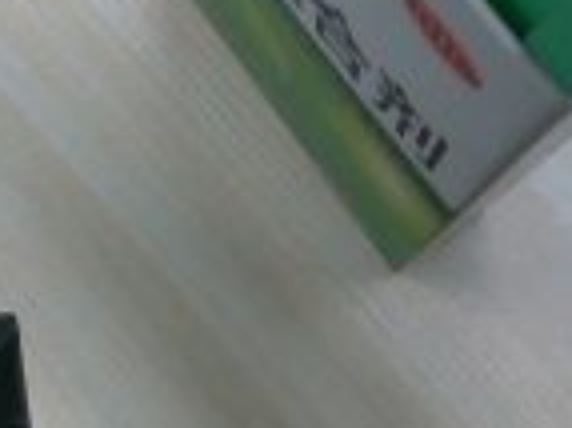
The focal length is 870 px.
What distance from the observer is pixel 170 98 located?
0.688 ft

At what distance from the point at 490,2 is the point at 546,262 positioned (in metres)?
0.149

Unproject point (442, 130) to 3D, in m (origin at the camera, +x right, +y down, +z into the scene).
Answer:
(0.017, -0.009, 0.094)

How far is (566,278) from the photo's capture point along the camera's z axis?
0.203 meters

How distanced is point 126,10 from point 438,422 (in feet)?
0.397

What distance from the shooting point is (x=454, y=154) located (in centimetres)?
9.6

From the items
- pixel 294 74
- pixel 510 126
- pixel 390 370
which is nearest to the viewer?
pixel 510 126

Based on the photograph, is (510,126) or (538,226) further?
(538,226)

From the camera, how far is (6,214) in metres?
0.203

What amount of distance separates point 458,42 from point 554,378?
145 mm

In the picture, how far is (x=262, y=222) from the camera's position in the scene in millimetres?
204

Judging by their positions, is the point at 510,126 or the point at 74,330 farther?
the point at 74,330

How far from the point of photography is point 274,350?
198mm

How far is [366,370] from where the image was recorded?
198 millimetres

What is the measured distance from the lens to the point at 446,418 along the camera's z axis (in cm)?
19.6

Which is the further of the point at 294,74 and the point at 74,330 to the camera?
the point at 74,330

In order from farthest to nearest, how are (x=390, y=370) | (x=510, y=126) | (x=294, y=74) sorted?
(x=390, y=370)
(x=294, y=74)
(x=510, y=126)

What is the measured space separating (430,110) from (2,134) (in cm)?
13.9

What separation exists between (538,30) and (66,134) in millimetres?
160

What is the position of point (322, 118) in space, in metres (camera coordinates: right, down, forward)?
(0.007, -0.017, 0.155)

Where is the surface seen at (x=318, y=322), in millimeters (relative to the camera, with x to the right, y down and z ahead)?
(8, 25, 200)

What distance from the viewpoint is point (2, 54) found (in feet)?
0.691

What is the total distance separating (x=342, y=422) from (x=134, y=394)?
47 millimetres
